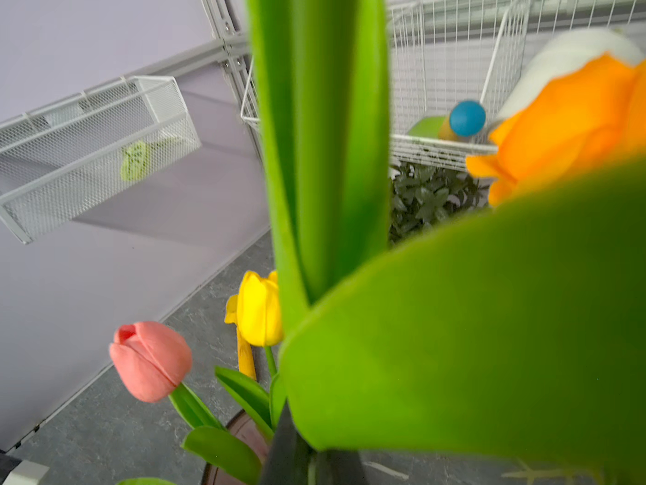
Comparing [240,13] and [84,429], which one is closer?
[84,429]

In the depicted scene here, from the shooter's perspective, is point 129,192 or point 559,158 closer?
point 559,158

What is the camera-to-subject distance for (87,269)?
540mm

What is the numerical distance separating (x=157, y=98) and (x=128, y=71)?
9.6cm

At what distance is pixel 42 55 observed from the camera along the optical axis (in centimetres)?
43.1

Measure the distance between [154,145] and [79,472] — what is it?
45.8 cm

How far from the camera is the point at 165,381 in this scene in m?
0.169

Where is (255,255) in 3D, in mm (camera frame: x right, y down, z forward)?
(-159, 27, 719)

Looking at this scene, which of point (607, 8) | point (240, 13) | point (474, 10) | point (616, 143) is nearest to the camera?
point (616, 143)

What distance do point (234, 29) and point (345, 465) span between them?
725 mm

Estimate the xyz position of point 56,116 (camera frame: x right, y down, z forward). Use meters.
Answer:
(-0.403, -0.178, 0.443)

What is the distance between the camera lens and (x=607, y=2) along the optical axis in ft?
0.874

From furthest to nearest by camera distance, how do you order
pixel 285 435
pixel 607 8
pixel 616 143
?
1. pixel 607 8
2. pixel 616 143
3. pixel 285 435

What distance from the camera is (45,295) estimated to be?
1.649 feet

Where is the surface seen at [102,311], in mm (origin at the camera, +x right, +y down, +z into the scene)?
(-424, 123, 576)

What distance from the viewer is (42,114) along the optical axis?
429 mm

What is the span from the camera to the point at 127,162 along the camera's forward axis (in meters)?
0.422

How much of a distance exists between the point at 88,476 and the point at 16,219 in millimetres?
349

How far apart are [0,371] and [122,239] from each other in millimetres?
264

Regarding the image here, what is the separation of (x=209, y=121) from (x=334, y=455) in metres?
0.688

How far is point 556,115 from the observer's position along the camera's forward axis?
4.04 inches

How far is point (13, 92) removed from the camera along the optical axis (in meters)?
0.418

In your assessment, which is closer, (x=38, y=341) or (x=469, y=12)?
(x=469, y=12)
